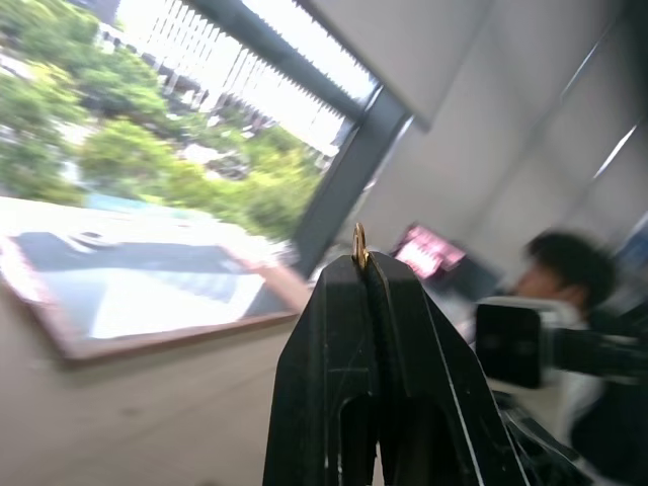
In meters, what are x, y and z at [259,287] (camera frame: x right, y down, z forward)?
(-0.110, 0.076, 0.657)

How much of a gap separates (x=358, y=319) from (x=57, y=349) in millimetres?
374

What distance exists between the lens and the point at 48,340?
0.345 m

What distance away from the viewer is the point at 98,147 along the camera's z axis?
2.894 ft

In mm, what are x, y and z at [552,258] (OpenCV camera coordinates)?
(524, 42, 917)

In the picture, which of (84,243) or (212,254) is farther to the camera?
(212,254)

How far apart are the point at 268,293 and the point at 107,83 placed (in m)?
0.584

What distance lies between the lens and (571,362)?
182 millimetres

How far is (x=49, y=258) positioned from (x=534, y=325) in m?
0.467

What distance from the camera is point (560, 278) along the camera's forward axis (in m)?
0.897

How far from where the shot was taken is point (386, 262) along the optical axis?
0.284ft

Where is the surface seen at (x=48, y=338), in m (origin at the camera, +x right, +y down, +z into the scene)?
(-0.247, 0.087, 0.346)

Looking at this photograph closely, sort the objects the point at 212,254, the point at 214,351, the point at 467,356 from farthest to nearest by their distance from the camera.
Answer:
the point at 212,254, the point at 214,351, the point at 467,356

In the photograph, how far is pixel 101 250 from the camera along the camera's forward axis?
491 millimetres

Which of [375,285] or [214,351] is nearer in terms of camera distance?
[375,285]

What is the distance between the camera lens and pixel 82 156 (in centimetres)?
84.8

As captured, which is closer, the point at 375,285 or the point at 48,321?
the point at 375,285

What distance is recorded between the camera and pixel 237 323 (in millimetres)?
513

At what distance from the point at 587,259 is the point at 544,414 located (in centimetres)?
85.5

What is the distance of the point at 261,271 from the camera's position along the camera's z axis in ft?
2.367

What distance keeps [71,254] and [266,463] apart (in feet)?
1.598

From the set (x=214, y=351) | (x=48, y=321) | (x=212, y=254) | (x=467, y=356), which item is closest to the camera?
(x=467, y=356)
